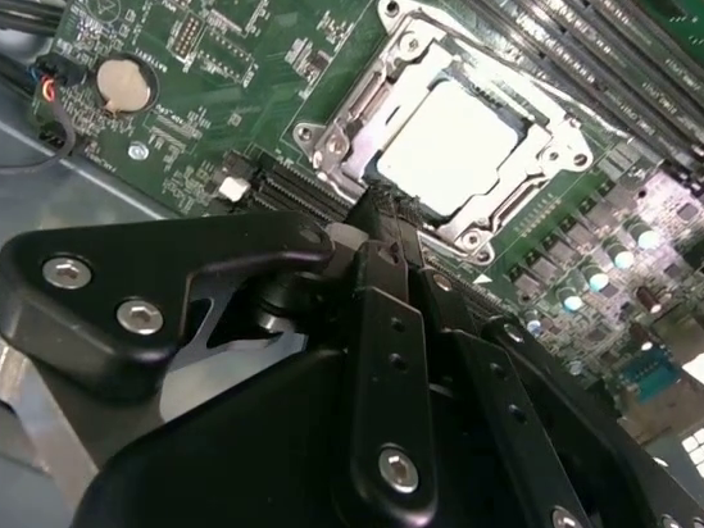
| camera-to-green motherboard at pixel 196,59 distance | 0.19 meters |
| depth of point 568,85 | 0.18 meters |
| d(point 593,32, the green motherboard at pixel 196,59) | 0.14 meters |
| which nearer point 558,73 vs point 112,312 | point 112,312 |
